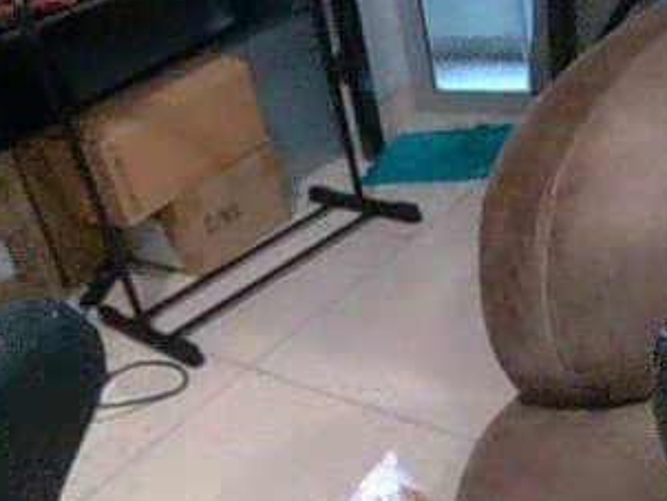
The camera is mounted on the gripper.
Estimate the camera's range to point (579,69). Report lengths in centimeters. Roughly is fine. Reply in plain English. About 85 cm.
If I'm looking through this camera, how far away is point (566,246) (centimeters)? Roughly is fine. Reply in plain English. 78 cm.
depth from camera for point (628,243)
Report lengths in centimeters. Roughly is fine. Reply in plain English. It's about 79 cm away.
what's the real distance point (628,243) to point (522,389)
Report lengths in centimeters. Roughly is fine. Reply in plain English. It comes to 17 cm.
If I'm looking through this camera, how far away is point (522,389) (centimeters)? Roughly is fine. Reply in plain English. Maybe 86 cm.
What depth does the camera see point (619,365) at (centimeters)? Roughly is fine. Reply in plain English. Roughly 81 cm from the viewpoint.
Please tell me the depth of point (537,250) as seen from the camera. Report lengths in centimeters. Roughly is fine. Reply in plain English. It's about 78 cm away.
